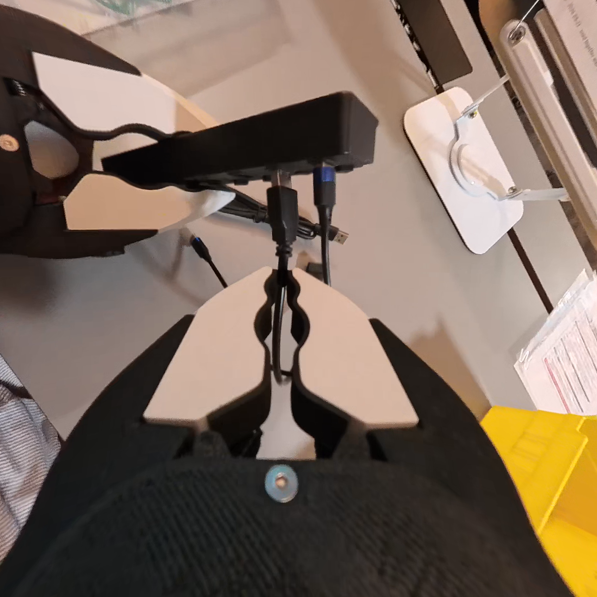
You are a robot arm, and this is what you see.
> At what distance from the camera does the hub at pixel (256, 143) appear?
11.9 cm
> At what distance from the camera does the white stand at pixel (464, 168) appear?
40.5 cm
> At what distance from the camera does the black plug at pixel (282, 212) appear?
13.0 cm
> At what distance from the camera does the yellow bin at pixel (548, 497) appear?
26.6 cm
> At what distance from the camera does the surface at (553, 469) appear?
28.3 cm
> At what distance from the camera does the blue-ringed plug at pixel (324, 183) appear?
11.9 cm
